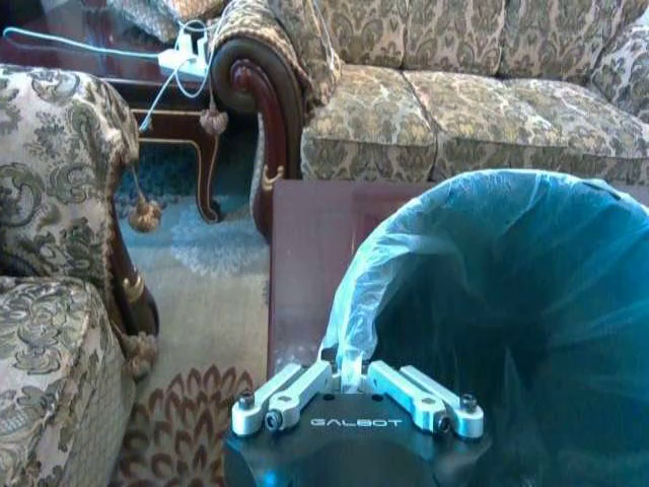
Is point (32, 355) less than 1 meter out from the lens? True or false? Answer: True.
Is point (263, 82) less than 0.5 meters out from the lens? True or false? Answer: False.
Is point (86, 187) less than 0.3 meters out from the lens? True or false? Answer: False.
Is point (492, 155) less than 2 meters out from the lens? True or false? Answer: True.
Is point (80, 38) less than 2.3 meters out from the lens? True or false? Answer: True.
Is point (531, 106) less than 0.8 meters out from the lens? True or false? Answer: False.
